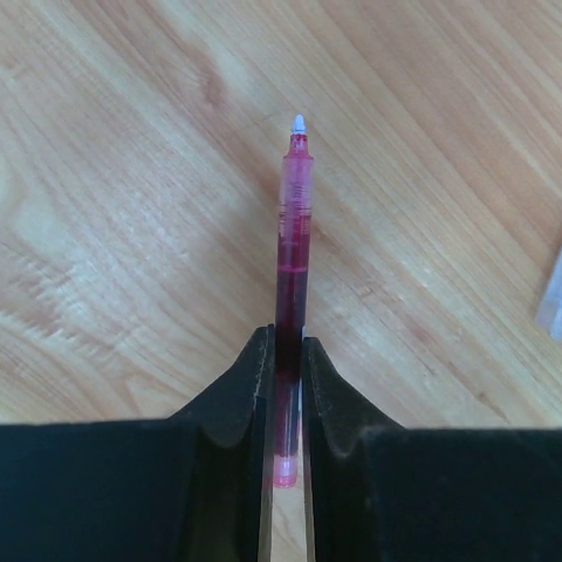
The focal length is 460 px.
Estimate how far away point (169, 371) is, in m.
0.163
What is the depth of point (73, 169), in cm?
14.4
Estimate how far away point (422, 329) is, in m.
0.169
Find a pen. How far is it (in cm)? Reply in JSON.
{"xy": [296, 187], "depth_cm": 13.0}
